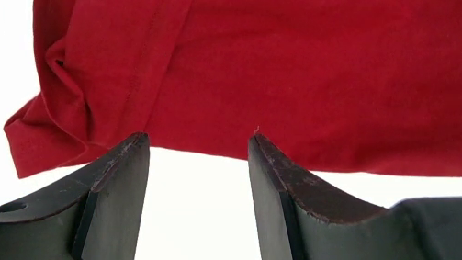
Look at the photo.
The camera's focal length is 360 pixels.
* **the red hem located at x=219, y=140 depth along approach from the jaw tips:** 3.1 inches
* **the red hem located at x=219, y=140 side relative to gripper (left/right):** Right
